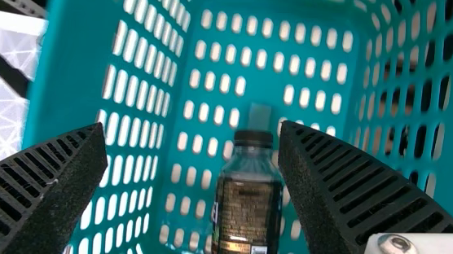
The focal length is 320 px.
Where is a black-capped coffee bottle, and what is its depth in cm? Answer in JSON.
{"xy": [247, 226], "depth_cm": 29.8}
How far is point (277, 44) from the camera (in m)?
0.372
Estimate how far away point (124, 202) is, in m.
0.304
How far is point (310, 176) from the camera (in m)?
0.101
